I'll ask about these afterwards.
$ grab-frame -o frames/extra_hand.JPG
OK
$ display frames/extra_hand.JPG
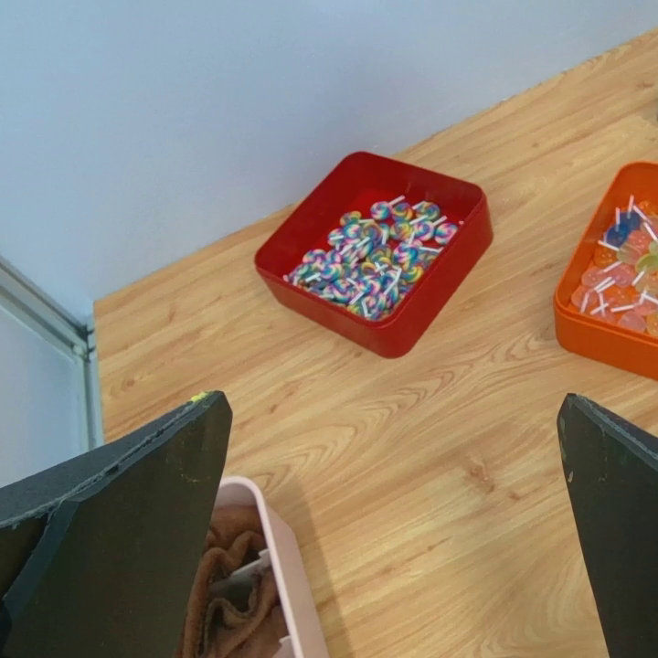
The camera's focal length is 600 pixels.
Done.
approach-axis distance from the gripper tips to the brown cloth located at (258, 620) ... 2.2 cm.
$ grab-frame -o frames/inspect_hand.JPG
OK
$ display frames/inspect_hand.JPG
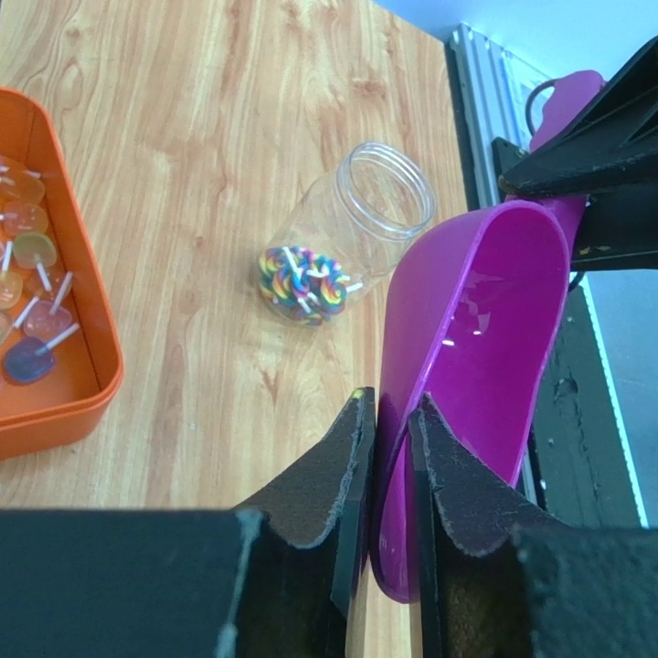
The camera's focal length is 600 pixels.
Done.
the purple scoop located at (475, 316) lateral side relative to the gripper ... Right.
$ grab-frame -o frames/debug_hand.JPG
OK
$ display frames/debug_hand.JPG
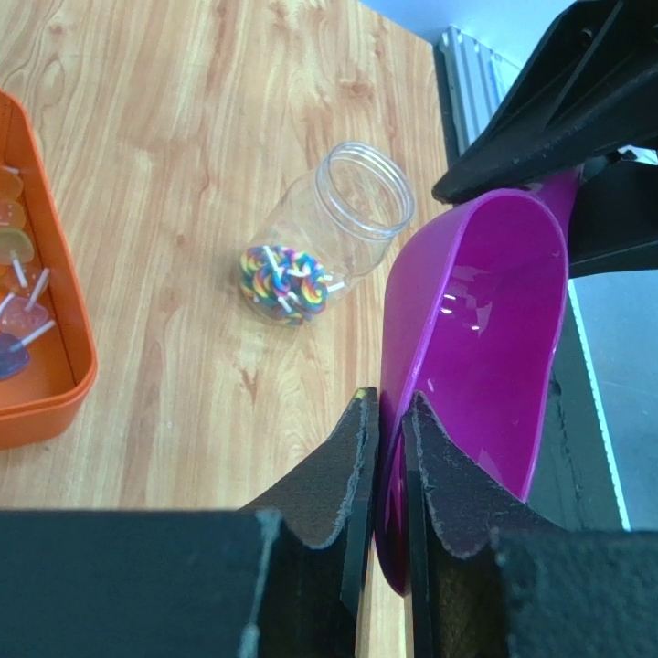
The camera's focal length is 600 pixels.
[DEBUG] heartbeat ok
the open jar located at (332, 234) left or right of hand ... Left.
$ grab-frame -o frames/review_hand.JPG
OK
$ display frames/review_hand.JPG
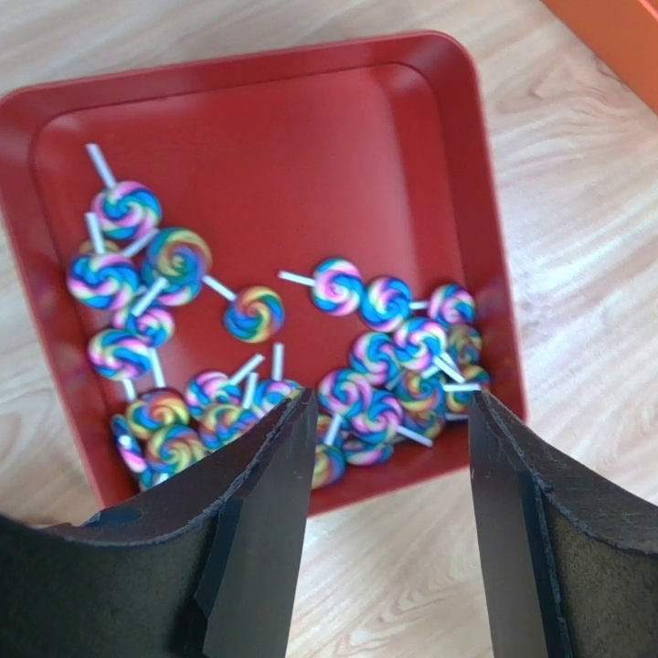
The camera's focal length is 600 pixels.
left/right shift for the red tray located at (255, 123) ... Left 6.6 cm.
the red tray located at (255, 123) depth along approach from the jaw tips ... 16.8 cm.
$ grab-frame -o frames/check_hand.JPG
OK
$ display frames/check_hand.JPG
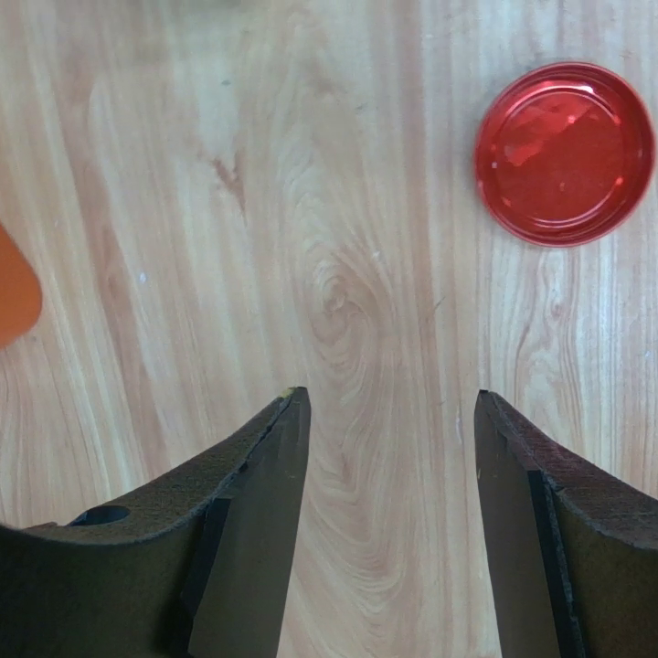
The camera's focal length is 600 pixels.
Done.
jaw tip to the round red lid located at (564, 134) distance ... 13.2 cm.
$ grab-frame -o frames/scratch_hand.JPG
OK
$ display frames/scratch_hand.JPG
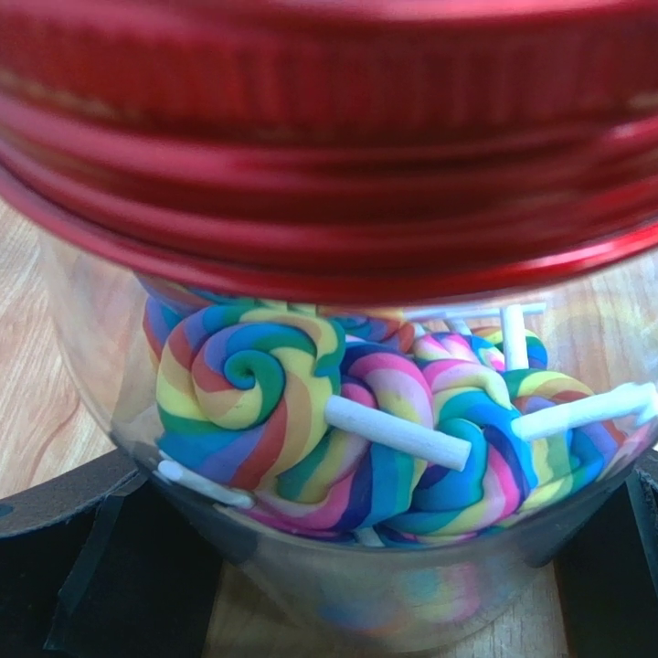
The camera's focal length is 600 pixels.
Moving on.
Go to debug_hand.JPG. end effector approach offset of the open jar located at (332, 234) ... 20.2 cm.
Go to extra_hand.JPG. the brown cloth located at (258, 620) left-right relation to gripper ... Left.
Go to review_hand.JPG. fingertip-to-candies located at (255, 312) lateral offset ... Left 6.8 cm.
